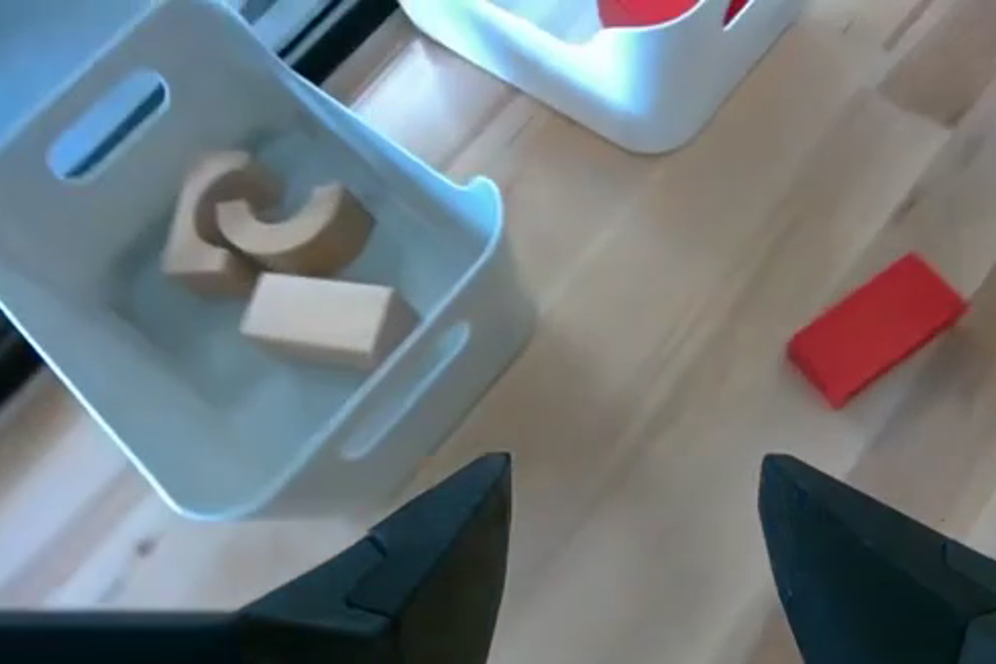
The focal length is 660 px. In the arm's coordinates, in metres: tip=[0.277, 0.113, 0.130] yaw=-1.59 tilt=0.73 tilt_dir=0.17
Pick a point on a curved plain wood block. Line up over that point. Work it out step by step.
Curved plain wood block: pixel (308, 245)
Where the gripper would land: (680, 563)
Offset right in the picture ≈ -0.152 m
Offset up in the picture ≈ 0.130 m
Picture right, in the arm's axes = (cos(yaw), sin(yaw)) = (cos(-1.59), sin(-1.59)) = (-0.019, -1.000)
Picture up, in the arm's axes = (-sin(yaw), cos(yaw)) = (1.000, -0.019)
Move = offset right * picture right + offset up * picture up = -0.152 * (-0.019, -1.000) + 0.130 * (1.000, -0.019) = (0.133, 0.150) m
Target = tip + move = (0.277, 0.113) + (0.133, 0.150) = (0.410, 0.263) m
Distance to move = sqrt(0.133^2 + 0.150^2) = 0.200 m
Already lined up (within 0.02 m)? 0.200 >= 0.02, so no
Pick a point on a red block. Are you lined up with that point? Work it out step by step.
Red block: pixel (870, 333)
Where the gripper would land: (680, 563)
Offset right in the picture ≈ 0.074 m
Offset up in the picture ≈ 0.080 m
Picture right, in the arm's axes = (cos(yaw), sin(yaw)) = (cos(-1.59), sin(-1.59)) = (-0.019, -1.000)
Picture up, in the arm's axes = (-sin(yaw), cos(yaw)) = (1.000, -0.019)
Move = offset right * picture right + offset up * picture up = 0.074 * (-0.019, -1.000) + 0.080 * (1.000, -0.019) = (0.079, -0.076) m
Target = tip + move = (0.277, 0.113) + (0.079, -0.076) = (0.356, 0.037) m
Distance to move = sqrt(0.079^2 + (-0.076)^2) = 0.110 m
Lined up (within 0.02 m)? 0.110 >= 0.02, so no
